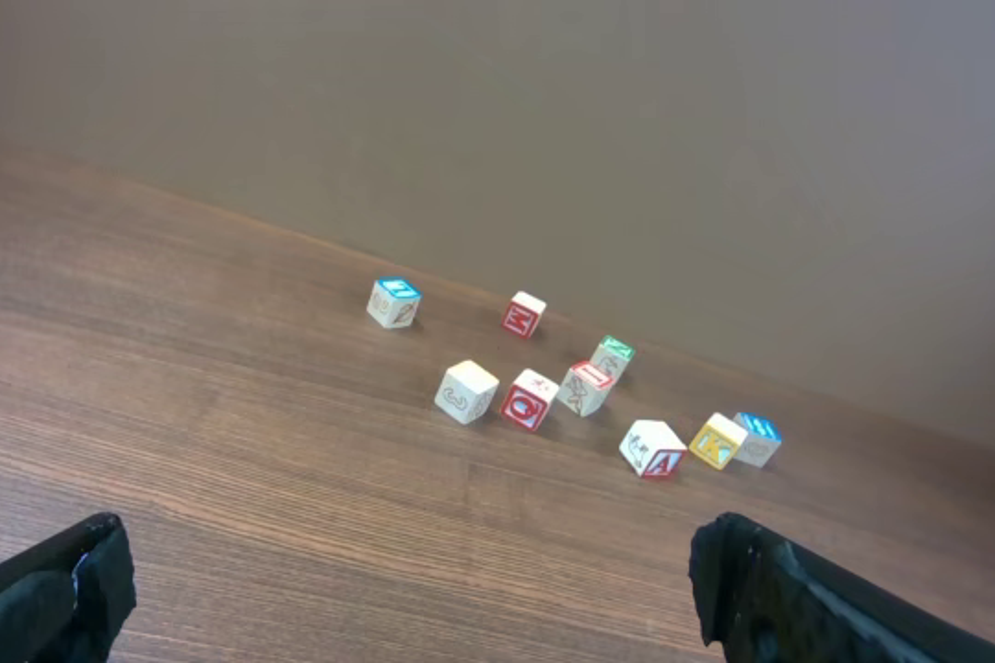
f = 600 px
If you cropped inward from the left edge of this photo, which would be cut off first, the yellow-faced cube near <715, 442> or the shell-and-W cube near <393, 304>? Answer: the shell-and-W cube
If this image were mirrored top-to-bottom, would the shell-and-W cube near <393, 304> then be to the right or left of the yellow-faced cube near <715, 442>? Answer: left
